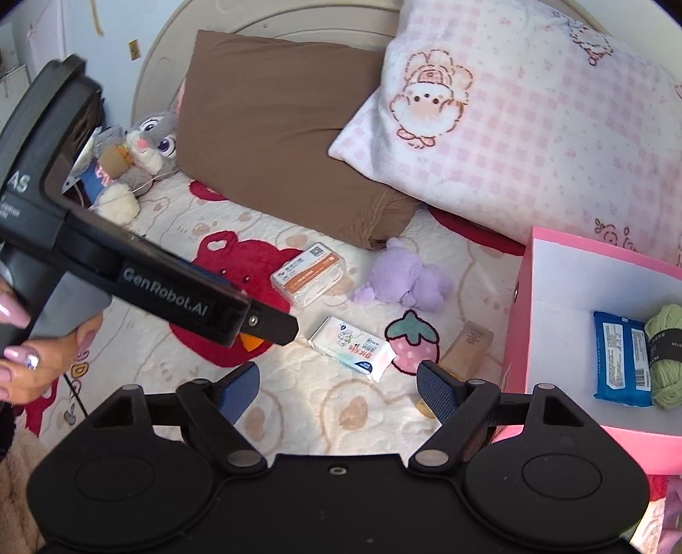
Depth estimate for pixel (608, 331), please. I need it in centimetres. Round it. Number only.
27

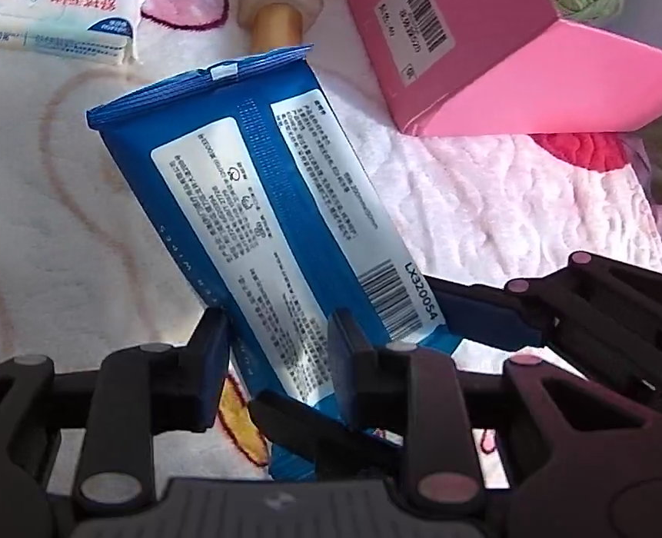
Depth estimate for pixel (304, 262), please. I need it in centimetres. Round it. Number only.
16

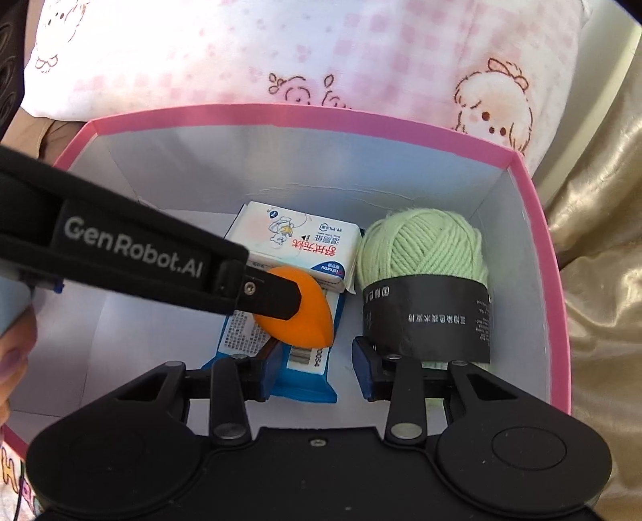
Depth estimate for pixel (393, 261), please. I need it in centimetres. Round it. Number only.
15

